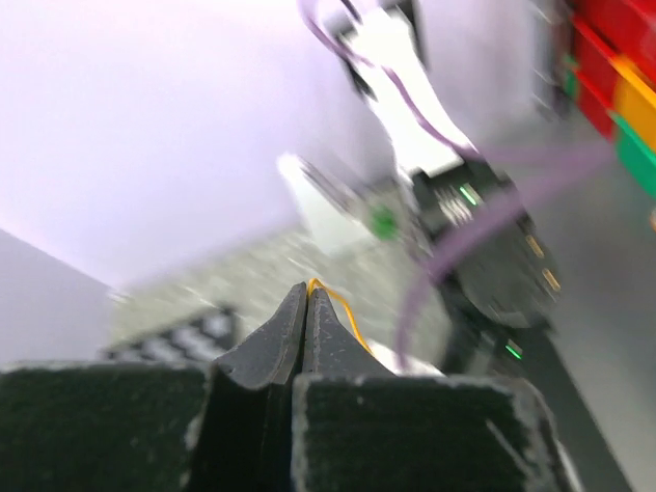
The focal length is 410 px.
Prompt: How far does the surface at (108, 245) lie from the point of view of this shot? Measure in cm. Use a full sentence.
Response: The camera sees the surface at (108, 245) at a depth of 84.3 cm.

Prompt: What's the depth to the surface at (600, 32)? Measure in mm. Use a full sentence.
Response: The distance between the lens and the surface at (600, 32) is 566 mm.

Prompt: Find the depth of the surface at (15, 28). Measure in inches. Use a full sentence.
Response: The range from the camera to the surface at (15, 28) is 20.2 in.

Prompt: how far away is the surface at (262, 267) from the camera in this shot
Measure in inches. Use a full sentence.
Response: From the viewpoint of this photo, the surface at (262, 267) is 32.1 in away.

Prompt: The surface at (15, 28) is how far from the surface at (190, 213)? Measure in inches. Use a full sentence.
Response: The actual distance between the surface at (190, 213) and the surface at (15, 28) is close to 15.1 in.

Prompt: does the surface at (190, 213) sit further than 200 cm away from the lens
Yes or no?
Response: No

